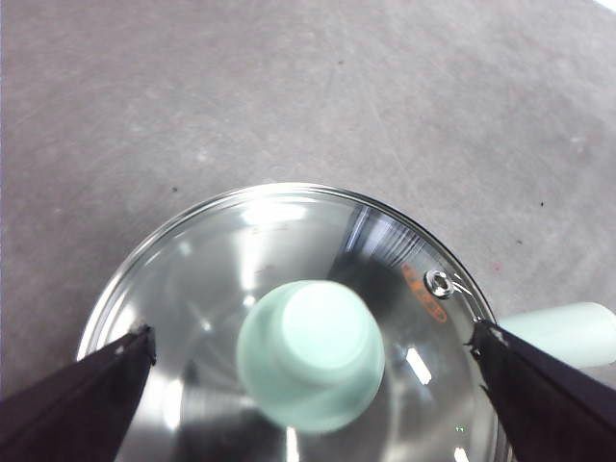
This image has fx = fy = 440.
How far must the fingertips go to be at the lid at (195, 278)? From the end effector fingertips to the lid at (195, 278) it is 72 mm.
